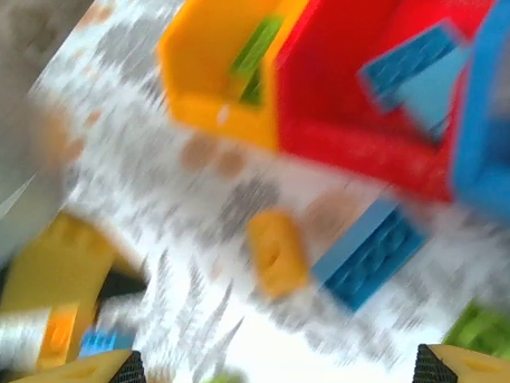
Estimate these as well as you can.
> An instruction says 'move ___ from the blue brick near (411, 63) to reach the green brick near (255, 46)' in the camera's view. Which word would make it wrong, left or right?
right
> Is it accurate to tell a viewer of this photo that the green brick near (255, 46) sits on the left side of the blue brick near (411, 63)?
yes
